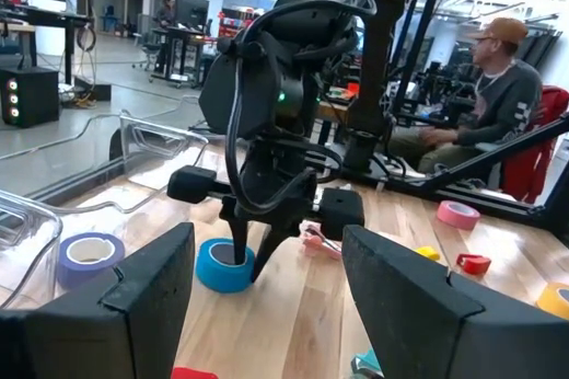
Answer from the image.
Prompt: To stop the blue tape roll located at (221, 265) from being pushed sideways into the purple roll located at (92, 256), which side of the blue tape roll located at (221, 265) should a stopper go on, left or right, as the camera sees it?
Response: left

Prompt: Poking the purple roll located at (92, 256) so it drifts toward the blue tape roll located at (221, 265): right or left side, as the camera sees it?
Response: left

